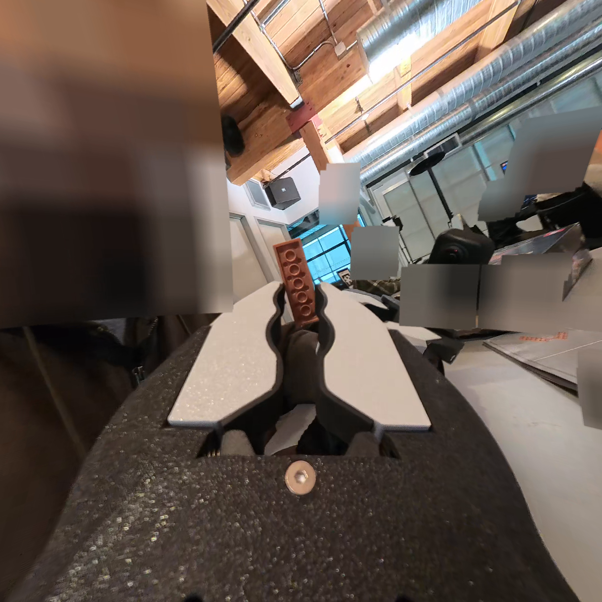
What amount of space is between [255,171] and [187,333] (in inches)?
145.82

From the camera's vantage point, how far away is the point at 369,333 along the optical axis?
93 millimetres

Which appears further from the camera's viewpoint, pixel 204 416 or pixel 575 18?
pixel 575 18

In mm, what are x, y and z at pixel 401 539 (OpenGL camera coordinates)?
(17, -40, -43)

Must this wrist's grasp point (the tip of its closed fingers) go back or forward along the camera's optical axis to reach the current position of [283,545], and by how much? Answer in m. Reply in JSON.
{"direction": "back", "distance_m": 0.103}

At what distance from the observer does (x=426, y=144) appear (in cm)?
472.3

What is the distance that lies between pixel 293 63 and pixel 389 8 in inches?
47.72

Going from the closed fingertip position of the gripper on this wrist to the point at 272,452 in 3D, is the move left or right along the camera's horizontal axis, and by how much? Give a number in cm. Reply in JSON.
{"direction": "left", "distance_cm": 3.4}

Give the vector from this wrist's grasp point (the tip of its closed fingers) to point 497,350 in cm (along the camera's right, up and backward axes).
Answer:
(23.8, -6.8, -16.0)

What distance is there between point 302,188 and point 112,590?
498.9cm

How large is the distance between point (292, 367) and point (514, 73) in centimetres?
602.8

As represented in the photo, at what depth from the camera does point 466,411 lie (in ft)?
0.222

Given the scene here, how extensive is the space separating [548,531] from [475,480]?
13.3 centimetres

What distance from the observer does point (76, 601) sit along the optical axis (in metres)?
0.036

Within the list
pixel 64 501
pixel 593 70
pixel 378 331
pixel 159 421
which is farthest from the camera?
pixel 593 70

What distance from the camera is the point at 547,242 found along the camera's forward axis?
43.5cm

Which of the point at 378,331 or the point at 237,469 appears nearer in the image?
the point at 237,469

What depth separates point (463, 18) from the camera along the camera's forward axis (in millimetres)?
3174

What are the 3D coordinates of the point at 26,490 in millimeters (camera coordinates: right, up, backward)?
(-162, -112, -149)

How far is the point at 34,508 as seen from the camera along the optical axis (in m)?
0.149

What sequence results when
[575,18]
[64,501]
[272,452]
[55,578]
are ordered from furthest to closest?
[575,18], [272,452], [64,501], [55,578]

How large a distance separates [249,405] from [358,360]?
3.6 cm

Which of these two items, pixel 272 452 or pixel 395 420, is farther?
pixel 272 452

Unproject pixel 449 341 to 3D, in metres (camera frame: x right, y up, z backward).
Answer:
(0.109, -0.030, -0.185)

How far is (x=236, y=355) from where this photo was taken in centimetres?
8.2

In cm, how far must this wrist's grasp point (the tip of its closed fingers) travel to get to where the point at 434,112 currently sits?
518.6

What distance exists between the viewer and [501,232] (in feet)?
10.090
